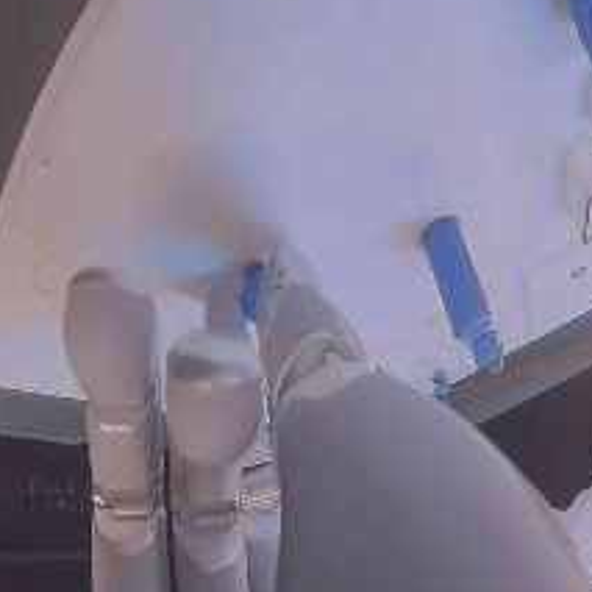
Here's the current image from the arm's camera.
Where along the depth axis is the spot at pixel (468, 162), counting from the camera in centimeters? Round it. Digits only.
13

Where along the depth axis is the spot at pixel (237, 229), counting from the camera in centimeters? Round it. Digits only.
13

Where along the depth axis is the spot at pixel (432, 332), counting from the camera in centimeters? Round it. Digits only.
25

